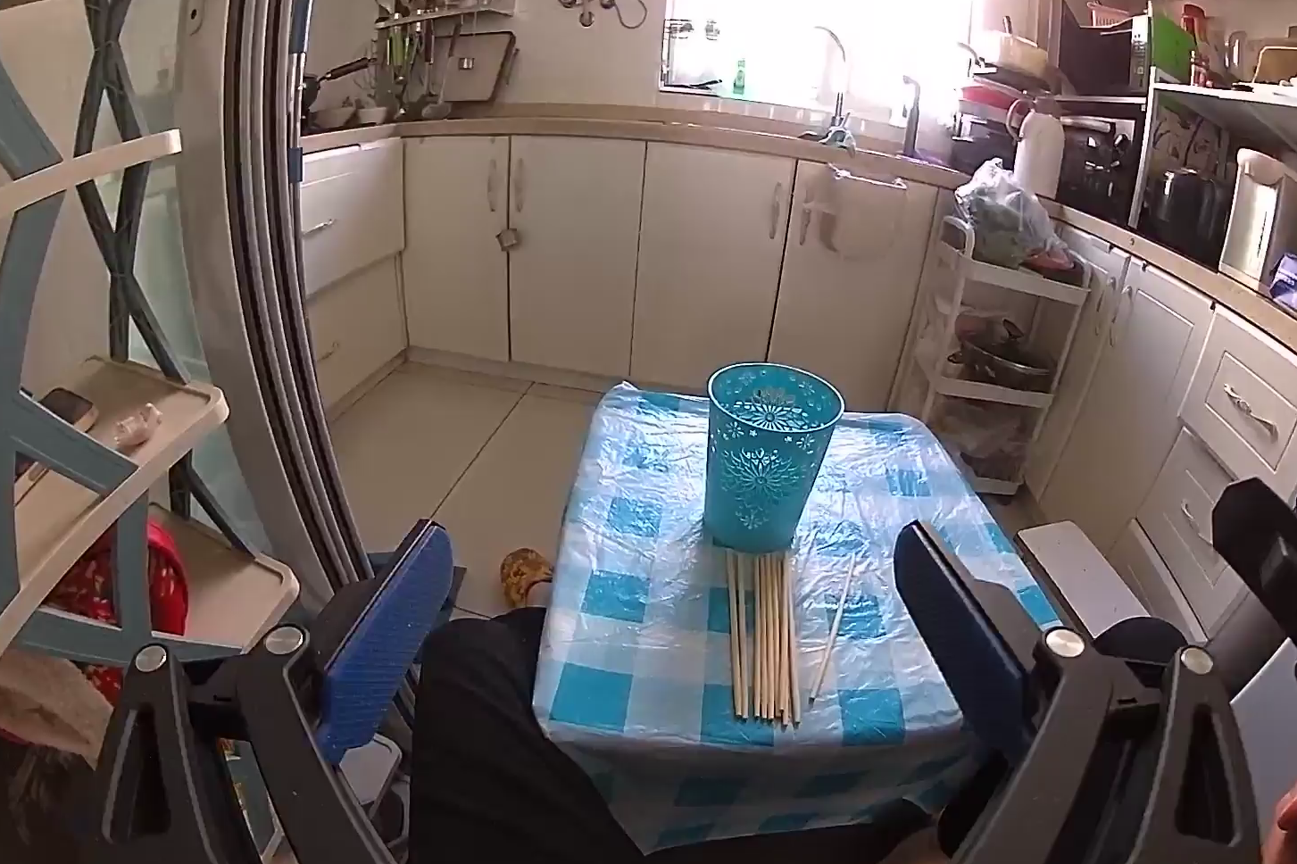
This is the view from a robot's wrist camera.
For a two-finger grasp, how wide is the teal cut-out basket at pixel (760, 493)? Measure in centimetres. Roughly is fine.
11 centimetres or so.
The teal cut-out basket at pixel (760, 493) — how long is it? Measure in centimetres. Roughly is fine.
Looks like 19 centimetres.
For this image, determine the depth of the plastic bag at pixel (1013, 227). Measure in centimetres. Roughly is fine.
Somewhere near 97 centimetres.
